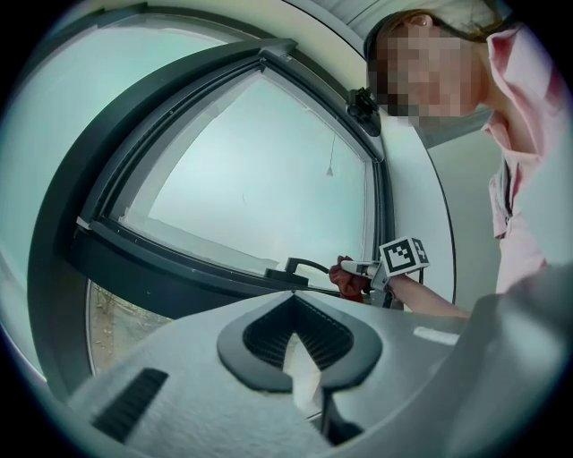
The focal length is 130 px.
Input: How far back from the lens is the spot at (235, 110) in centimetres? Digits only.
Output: 32.9
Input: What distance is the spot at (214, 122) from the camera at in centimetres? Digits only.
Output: 29.2
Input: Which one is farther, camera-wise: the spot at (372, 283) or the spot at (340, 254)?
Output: spot at (340, 254)
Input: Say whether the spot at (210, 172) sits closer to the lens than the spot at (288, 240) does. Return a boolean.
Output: true
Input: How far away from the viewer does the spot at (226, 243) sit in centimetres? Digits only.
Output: 27.8
